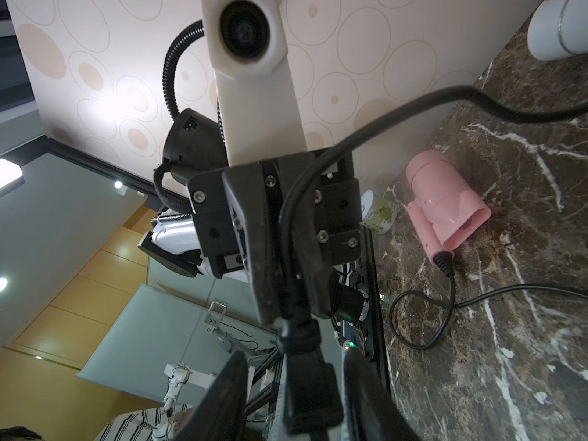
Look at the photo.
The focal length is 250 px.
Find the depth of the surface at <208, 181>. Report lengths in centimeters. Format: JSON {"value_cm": 13.8}
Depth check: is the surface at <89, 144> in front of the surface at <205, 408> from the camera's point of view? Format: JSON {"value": false}
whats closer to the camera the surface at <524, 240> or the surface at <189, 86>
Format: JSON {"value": "surface at <524, 240>"}
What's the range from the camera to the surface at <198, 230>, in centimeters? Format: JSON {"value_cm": 14.7}
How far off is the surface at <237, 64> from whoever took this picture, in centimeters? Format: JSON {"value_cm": 11.3}
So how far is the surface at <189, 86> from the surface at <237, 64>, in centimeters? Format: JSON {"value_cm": 58.0}
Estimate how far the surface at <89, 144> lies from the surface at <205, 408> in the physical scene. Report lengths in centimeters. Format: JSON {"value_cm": 94.0}
